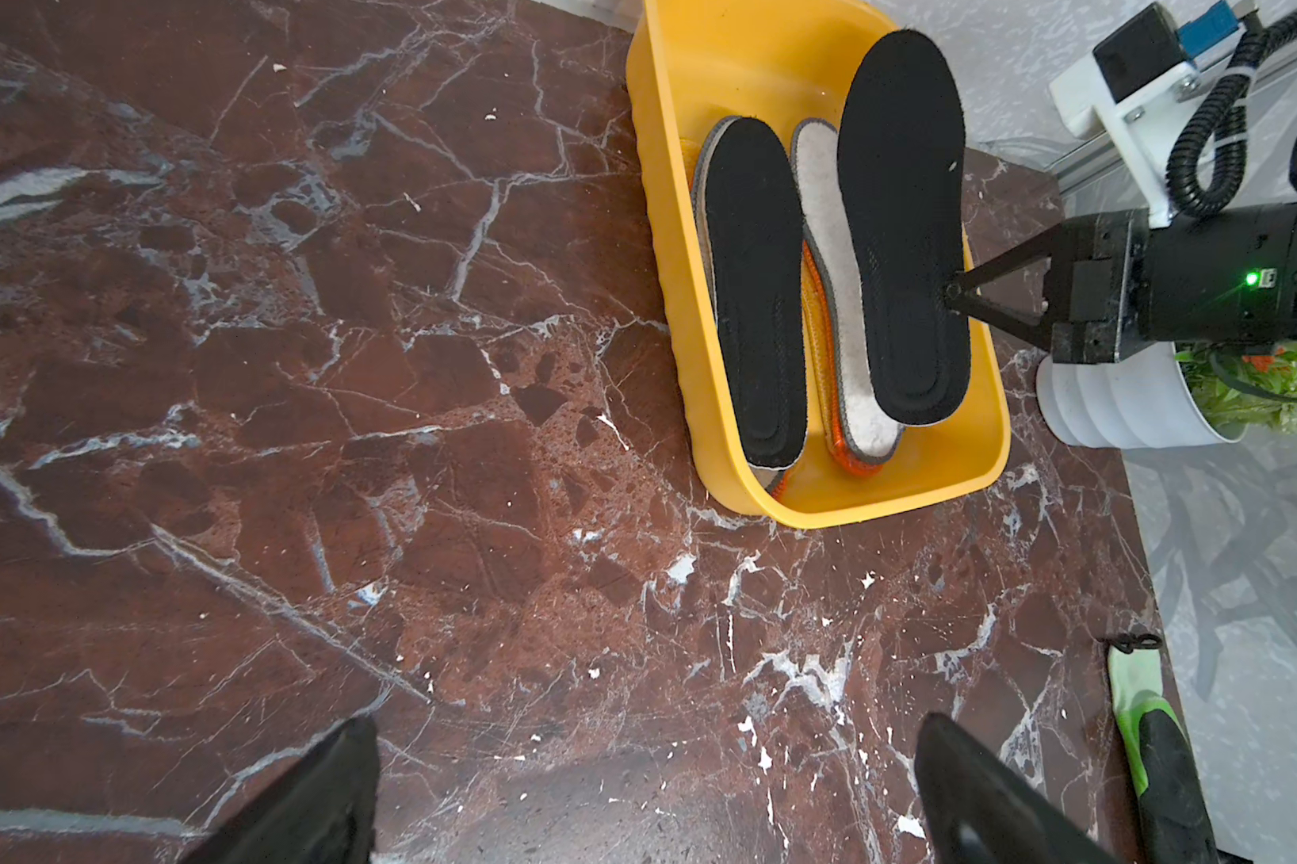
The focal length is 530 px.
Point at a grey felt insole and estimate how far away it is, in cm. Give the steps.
Location: (841, 299)
Endpoints: (803, 121), (880, 461)
Size in the image = √((880 - 803)² + (461 - 121)²) = 349 px
Real size ≈ 25.7 cm
Distance = focal length × real size / size in the image = 530 × 25.7 / 349 = 39.0 cm
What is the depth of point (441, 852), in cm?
25.4
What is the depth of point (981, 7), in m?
0.458
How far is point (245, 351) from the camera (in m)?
0.257
